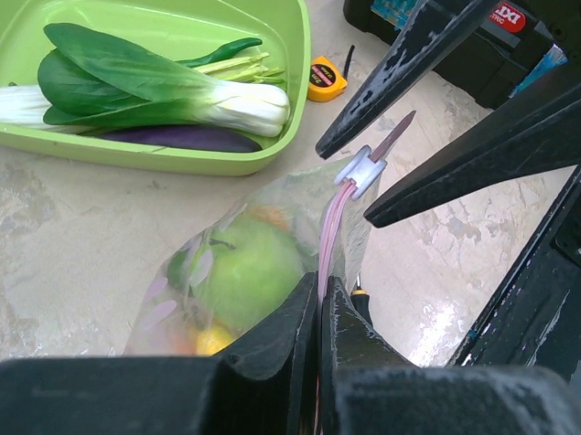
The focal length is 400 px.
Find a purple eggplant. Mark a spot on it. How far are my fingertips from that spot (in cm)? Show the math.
Where the fingertips would meet: at (324, 282), depth ≈ 14.8 cm
Purple eggplant: at (180, 137), depth ≈ 41.2 cm
Ahead = object depth - fingertip depth = 41.2 - 14.8 = 26.4 cm
Right of the fingertips ≈ -16.4 cm
Down from the fingertips ≈ -10.8 cm
Total distance = √(ahead² + right² + down²) = √(26.4² + (-16.4)² + (-10.8)²) = 32.9 cm
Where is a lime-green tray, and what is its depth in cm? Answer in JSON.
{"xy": [180, 26], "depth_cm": 52.2}
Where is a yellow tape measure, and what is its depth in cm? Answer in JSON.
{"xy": [328, 83], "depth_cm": 52.3}
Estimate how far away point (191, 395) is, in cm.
3.1
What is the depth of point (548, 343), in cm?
46.3
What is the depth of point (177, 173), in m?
0.45
